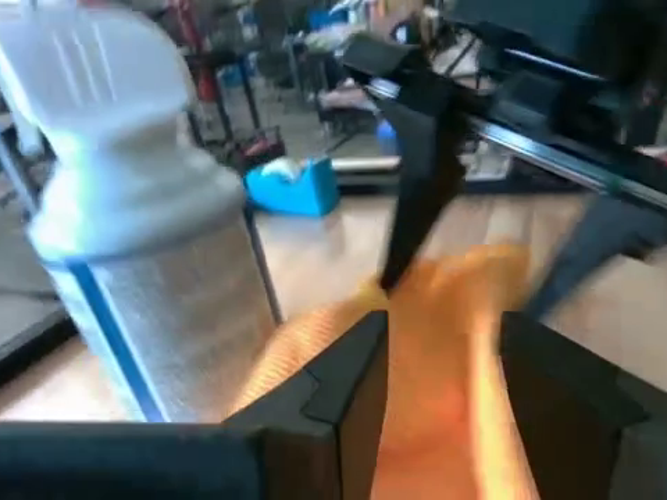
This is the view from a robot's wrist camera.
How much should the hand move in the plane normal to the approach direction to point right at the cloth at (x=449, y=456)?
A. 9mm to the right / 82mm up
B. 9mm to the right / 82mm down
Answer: B
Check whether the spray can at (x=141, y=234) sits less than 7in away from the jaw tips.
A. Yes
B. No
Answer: A
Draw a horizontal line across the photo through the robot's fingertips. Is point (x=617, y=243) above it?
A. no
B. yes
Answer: B
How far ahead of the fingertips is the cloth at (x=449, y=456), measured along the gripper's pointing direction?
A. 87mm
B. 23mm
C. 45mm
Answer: C
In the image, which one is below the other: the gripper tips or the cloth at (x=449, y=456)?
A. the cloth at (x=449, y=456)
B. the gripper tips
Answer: A
